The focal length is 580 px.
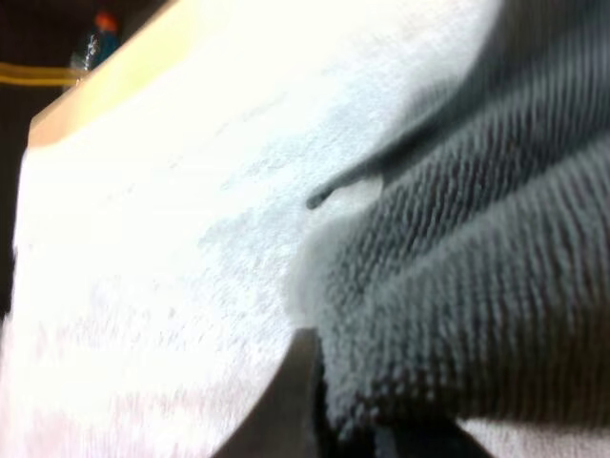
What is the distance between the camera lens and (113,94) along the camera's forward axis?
49.9 centimetres

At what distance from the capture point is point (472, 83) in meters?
0.240

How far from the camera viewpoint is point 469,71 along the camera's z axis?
246 millimetres

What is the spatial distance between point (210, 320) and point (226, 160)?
0.101 m

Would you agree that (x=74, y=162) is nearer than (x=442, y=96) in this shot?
No

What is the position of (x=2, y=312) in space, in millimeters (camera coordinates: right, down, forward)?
(-322, 78, 609)

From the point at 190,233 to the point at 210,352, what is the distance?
0.082 meters

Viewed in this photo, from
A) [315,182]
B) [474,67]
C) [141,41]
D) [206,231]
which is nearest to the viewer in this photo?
[474,67]

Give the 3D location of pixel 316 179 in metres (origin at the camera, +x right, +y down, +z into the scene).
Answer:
(0.003, -0.031, 0.309)

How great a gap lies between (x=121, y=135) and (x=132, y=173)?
0.042 meters

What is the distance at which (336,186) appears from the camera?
299 millimetres

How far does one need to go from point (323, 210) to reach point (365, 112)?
0.179 ft

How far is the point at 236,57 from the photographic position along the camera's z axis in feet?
1.213

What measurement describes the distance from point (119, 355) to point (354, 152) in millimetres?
252

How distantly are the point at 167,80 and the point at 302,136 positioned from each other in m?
0.163

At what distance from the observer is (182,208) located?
1.313 feet

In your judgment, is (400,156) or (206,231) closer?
(400,156)

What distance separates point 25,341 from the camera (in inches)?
21.86

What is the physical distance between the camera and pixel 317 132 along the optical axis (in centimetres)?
31.2

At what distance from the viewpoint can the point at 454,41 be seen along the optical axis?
25.3 cm

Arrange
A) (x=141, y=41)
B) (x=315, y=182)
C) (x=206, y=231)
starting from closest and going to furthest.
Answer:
1. (x=315, y=182)
2. (x=206, y=231)
3. (x=141, y=41)

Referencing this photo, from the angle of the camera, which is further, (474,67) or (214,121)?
(214,121)

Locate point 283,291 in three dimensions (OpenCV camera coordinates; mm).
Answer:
(-16, 30, 318)
